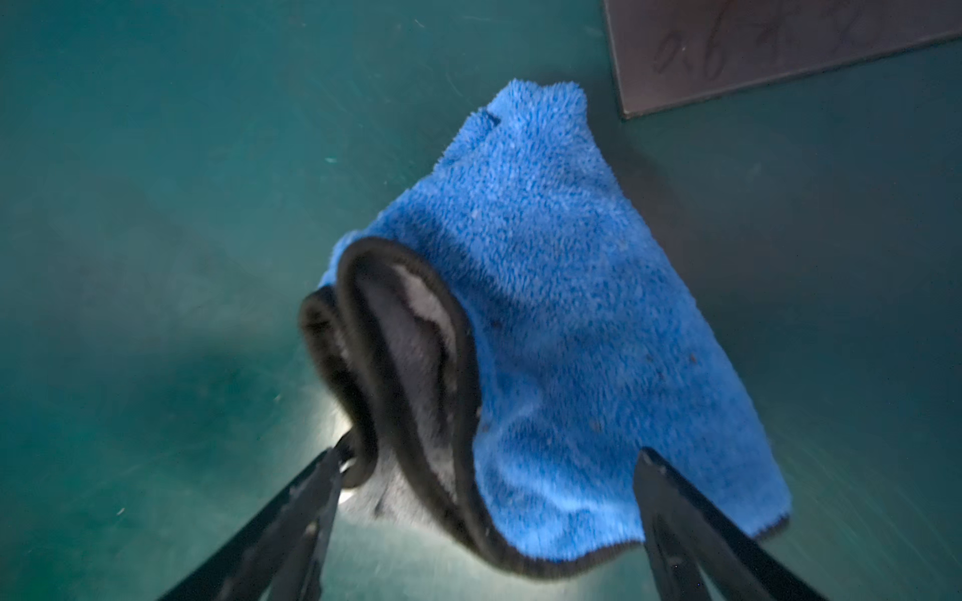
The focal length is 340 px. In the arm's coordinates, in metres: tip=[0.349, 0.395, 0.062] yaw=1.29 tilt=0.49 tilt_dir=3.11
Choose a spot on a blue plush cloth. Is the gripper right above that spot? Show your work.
Blue plush cloth: at (606, 370)
Where the gripper would land: (481, 485)
Gap right in the picture ~ 0.037 m
Gap up in the picture ~ 0.030 m
Picture right, in the arm's axes = (cos(yaw), sin(yaw)) = (cos(1.29), sin(1.29)) = (0.277, 0.961)
Picture up, in the arm's axes = (-sin(yaw), cos(yaw)) = (-0.961, 0.277)
Move = gap right * picture right + gap up * picture up = 0.037 * (0.277, 0.961) + 0.030 * (-0.961, 0.277) = (-0.019, 0.044) m
Target = tip + move = (0.349, 0.395) + (-0.019, 0.044) = (0.330, 0.439) m
Length of the move = sqrt((-0.019)**2 + 0.044**2) = 0.048 m
Lined up (within 0.02 m)? 0.048 >= 0.02, so no
